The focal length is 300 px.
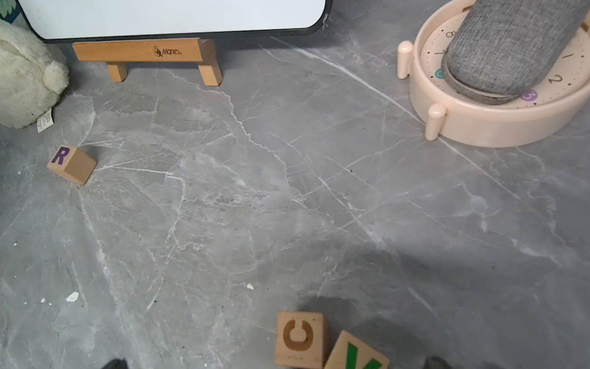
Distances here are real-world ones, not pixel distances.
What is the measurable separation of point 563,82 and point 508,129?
4.7 centimetres

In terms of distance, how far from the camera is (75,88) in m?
0.426

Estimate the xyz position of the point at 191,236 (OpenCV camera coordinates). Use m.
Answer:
(-0.095, 0.045, 0.269)

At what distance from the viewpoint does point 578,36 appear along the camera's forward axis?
251 millimetres

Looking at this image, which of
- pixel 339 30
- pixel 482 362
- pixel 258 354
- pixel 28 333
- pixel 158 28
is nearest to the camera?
pixel 482 362

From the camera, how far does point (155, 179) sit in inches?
12.22

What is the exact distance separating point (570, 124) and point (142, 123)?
40.6 centimetres

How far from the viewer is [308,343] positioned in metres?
0.183

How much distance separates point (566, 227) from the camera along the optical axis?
21.6 cm

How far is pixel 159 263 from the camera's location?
0.263 metres

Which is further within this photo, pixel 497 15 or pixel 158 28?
pixel 158 28

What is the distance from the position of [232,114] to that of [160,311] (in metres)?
0.198

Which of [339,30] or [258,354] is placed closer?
[258,354]

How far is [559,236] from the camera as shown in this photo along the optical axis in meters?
0.215

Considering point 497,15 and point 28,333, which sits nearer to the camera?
point 497,15

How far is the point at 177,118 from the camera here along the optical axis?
1.140ft

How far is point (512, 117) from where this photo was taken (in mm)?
224

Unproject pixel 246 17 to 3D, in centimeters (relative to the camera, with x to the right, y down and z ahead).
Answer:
(-4.7, -14.5, 29.0)

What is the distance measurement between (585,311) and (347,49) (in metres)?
0.276

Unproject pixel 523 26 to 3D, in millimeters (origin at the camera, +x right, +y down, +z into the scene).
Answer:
(142, -93, 213)

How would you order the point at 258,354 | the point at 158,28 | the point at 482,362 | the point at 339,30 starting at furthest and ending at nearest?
1. the point at 339,30
2. the point at 158,28
3. the point at 258,354
4. the point at 482,362

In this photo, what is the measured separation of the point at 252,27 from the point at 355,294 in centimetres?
24.0

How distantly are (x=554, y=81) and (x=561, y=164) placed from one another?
0.055m
